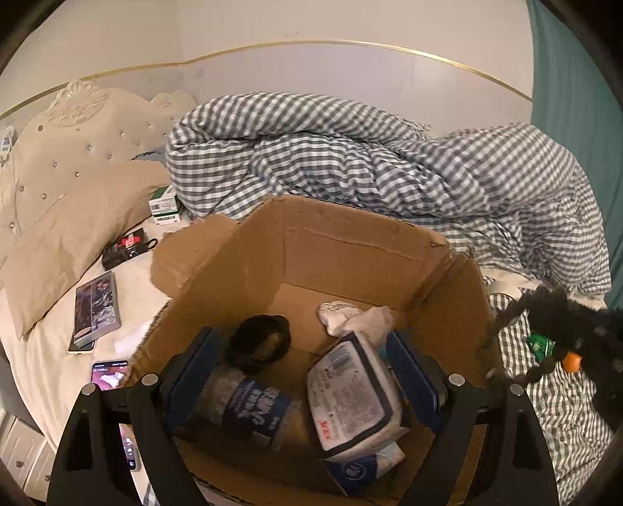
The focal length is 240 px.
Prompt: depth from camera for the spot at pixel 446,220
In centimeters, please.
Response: 42.0 centimeters

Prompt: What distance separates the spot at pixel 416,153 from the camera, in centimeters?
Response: 37.1 centimeters

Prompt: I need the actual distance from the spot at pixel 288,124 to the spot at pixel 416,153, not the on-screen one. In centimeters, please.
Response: 24.3 centimeters

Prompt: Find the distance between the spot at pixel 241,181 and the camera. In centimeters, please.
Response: 45.4 centimeters

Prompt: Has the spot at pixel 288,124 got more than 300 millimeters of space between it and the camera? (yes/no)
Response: Yes

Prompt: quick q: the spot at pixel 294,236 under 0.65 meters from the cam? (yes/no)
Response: Yes

